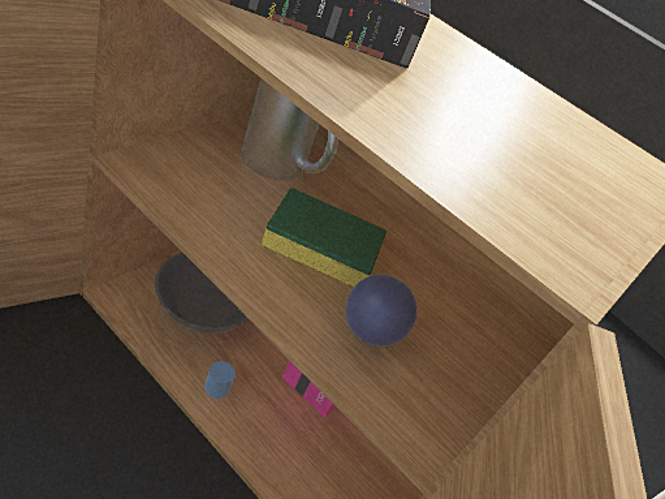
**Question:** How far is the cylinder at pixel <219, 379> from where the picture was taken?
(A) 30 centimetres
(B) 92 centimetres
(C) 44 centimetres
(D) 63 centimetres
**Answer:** (D) 63 centimetres

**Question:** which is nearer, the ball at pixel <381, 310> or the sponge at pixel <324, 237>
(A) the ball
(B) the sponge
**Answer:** (A) the ball

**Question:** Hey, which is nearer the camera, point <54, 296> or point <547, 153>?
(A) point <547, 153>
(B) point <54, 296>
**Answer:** (A) point <547, 153>

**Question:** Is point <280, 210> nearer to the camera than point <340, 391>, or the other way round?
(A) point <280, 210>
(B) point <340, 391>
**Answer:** (B) point <340, 391>

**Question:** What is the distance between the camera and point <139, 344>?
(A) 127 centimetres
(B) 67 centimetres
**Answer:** (B) 67 centimetres

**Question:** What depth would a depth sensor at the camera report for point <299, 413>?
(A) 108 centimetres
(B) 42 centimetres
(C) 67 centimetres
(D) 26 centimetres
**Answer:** (C) 67 centimetres

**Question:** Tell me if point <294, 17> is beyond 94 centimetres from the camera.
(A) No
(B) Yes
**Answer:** (A) No

